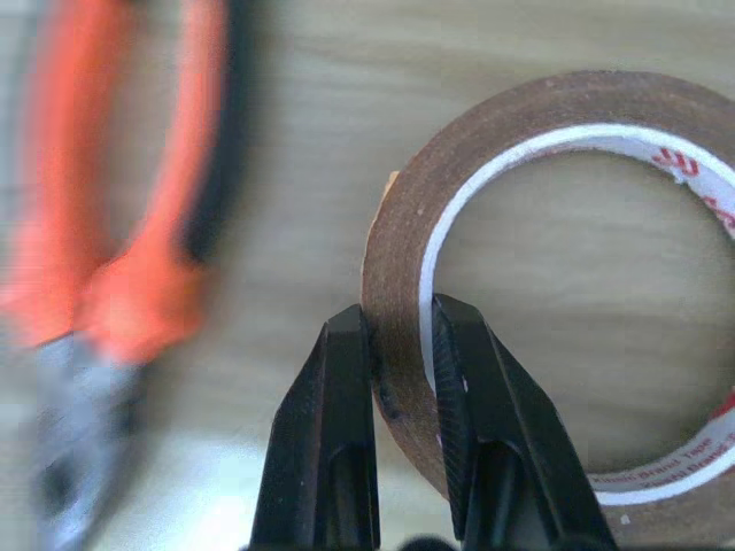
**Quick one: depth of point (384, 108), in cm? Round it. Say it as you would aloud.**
Twelve centimetres

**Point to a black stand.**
Not in the image

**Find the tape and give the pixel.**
(551, 287)

